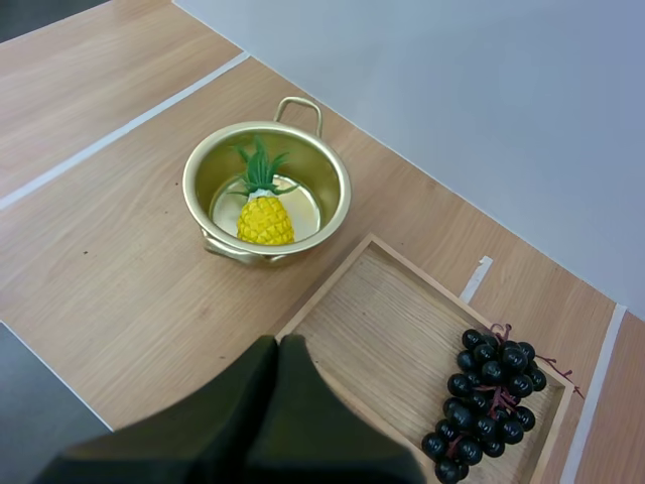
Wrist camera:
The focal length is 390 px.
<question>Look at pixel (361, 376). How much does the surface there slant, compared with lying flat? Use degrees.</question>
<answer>1 degree</answer>
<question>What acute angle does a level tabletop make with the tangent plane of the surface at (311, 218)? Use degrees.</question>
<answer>4 degrees</answer>
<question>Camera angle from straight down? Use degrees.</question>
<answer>31 degrees</answer>
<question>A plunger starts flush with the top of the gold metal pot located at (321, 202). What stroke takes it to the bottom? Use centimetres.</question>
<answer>7 cm</answer>
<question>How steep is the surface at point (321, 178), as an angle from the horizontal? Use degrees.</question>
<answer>83 degrees</answer>
